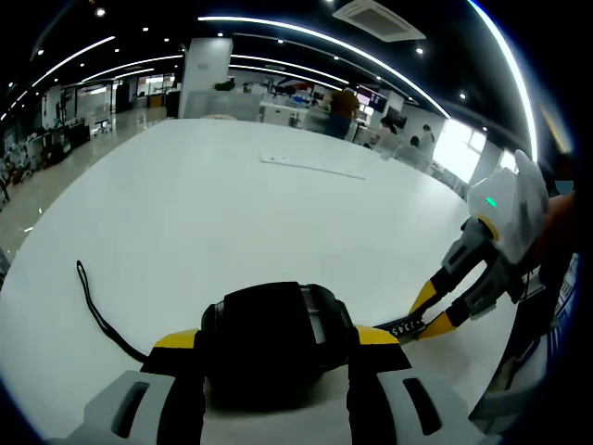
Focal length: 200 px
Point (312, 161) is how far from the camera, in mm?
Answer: Roughly 498 mm.
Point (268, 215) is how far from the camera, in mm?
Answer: Roughly 270 mm.
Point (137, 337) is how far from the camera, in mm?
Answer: Roughly 110 mm.
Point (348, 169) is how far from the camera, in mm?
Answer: Roughly 532 mm.
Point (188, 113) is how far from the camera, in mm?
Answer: Roughly 926 mm.
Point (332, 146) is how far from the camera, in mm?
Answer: Roughly 738 mm.
